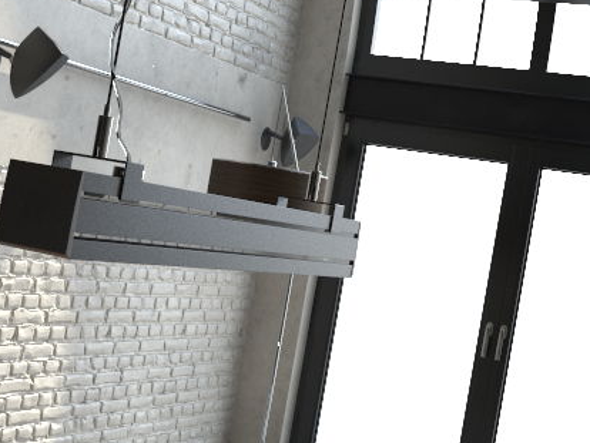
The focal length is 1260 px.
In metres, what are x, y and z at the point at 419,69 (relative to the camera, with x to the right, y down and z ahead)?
(0.74, -0.92, 7.67)

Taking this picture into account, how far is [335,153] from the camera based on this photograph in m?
7.82

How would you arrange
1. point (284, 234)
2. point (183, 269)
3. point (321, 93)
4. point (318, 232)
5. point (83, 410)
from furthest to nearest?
point (321, 93) → point (183, 269) → point (83, 410) → point (318, 232) → point (284, 234)

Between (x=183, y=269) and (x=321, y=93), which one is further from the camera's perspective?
(x=321, y=93)

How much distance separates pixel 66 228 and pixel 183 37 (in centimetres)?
500

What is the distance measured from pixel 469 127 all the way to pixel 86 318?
2628 mm

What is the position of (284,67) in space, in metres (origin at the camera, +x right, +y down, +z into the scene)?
(-0.07, -0.94, 7.74)

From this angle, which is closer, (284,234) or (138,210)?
(138,210)

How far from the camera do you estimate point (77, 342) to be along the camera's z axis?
6.09 meters

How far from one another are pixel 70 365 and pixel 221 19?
83.2 inches

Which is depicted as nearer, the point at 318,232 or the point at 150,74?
the point at 318,232

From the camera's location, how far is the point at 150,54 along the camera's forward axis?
626cm

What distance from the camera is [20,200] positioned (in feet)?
5.47

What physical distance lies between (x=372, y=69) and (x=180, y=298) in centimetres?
193

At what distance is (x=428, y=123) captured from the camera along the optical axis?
7536mm

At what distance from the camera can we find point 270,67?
7.57 metres

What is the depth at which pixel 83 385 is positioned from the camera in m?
6.18

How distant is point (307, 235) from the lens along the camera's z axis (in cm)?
237

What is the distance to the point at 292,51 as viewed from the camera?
7828 mm

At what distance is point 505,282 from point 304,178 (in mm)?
2030

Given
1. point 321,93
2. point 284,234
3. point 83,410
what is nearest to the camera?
point 284,234

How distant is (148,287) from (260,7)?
1.81 metres

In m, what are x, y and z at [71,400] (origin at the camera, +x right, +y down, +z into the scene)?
(-1.09, 0.88, 6.10)
